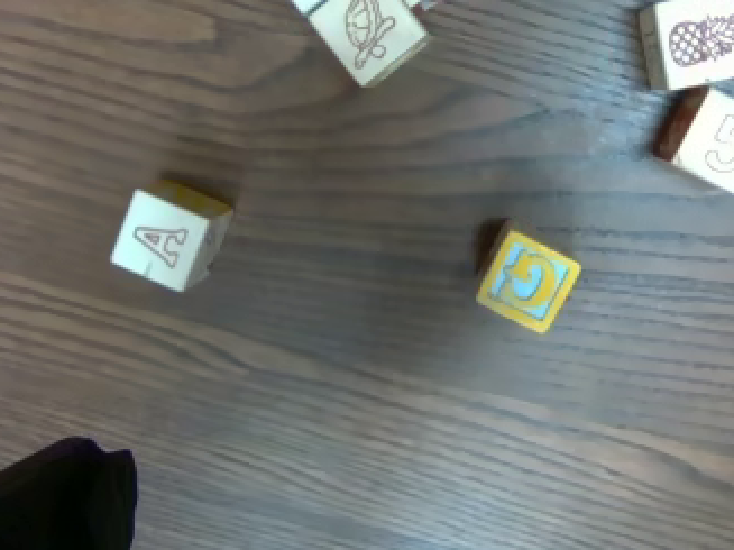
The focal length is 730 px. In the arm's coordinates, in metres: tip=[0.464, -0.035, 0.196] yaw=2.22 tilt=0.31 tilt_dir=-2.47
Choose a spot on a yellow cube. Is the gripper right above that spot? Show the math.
Yellow cube: at (533, 272)
Going straight down, the gripper lands at: (469, 236)
Offset right in the picture ≈ 0.023 m
Offset up in the picture ≈ -0.008 m
Picture right, in the arm's axes = (cos(yaw), sin(yaw)) = (cos(2.22), sin(2.22)) = (-0.605, 0.797)
Picture up, in the arm's axes = (-sin(yaw), cos(yaw)) = (-0.797, -0.605)
Move = offset right × picture right + offset up × picture up = 0.023 × (-0.605, 0.797) + (-0.008) × (-0.797, -0.605) = (-0.008, 0.023) m
New position = tip + move = (0.464, -0.035) + (-0.008, 0.023) = (0.456, -0.012) m
Distance to move = √((-0.008)² + 0.023²) = 0.024 m
Lined up (within 0.02 m)? 0.024 ≥ 0.02, so no
